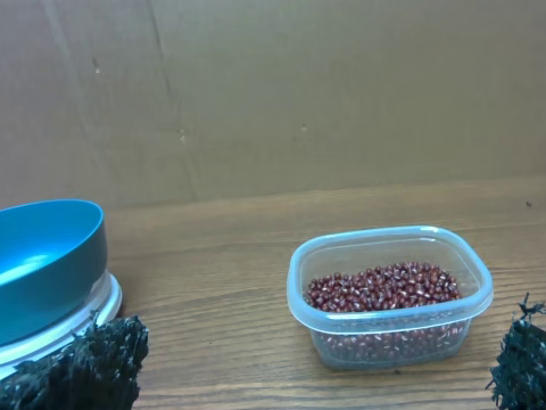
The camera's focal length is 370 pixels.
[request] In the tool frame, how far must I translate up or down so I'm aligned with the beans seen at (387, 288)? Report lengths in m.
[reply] Go 0.133 metres down.
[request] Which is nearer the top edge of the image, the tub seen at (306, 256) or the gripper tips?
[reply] The tub seen at (306, 256) is nearer the top of the image than the gripper tips.
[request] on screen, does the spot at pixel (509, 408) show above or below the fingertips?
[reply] In the shot, the spot at pixel (509, 408) is below the fingertips.
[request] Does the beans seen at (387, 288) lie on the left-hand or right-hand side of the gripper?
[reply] Hmm, right.
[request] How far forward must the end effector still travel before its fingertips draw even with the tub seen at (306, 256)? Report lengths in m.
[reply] 0.211 metres forward.
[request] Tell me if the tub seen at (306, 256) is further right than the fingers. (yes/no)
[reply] no
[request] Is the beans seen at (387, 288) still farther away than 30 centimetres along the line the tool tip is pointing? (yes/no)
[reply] no
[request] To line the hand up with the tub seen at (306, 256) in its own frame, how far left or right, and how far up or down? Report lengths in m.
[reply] Move 0.019 metres left and 0.111 metres down.
